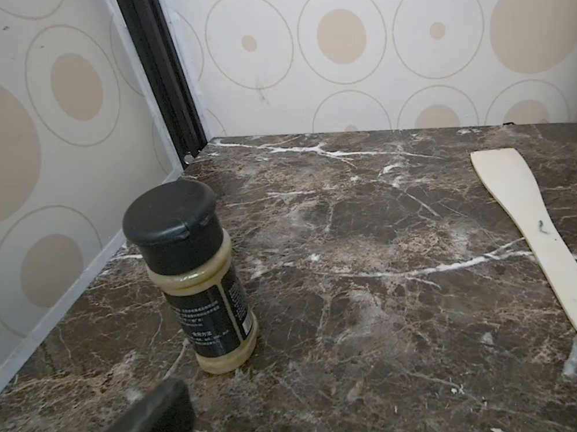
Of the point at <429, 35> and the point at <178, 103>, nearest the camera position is the point at <429, 35>.
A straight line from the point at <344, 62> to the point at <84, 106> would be 26.9 centimetres long.
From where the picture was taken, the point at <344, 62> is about 45.6 centimetres away.
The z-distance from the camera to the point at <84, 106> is 42.9 centimetres.
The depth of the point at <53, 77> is 39.7 centimetres.
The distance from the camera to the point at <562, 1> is 34.9 centimetres.
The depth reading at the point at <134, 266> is 35.4 centimetres.
